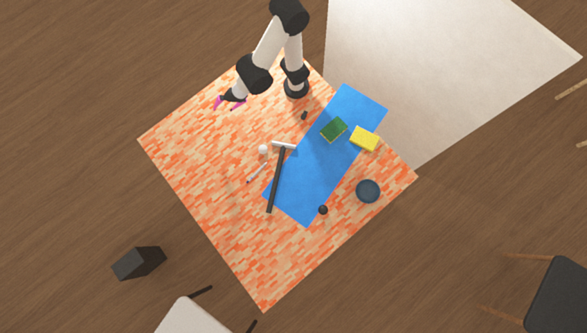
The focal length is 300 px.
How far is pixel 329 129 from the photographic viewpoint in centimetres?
133.4

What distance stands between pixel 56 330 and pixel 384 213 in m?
2.387

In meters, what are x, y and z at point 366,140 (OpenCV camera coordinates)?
(0.322, -0.115, 1.313)

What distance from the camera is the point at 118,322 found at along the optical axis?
2016mm

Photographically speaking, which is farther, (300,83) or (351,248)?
(351,248)

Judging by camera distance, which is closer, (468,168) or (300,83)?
(300,83)

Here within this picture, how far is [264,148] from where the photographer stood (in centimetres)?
131.7

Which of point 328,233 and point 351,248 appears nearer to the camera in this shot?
point 328,233

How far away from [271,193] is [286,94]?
47.6cm

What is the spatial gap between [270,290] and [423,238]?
1285mm

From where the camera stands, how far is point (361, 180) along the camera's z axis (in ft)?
4.183

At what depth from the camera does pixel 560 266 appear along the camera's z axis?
1534mm

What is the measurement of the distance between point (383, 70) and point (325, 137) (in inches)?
23.57

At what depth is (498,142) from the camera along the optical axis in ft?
7.127

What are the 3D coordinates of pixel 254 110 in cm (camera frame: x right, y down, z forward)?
(-18.5, -26.4, 140.8)

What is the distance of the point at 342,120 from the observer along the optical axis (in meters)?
1.341

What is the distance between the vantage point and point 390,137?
6.890 feet
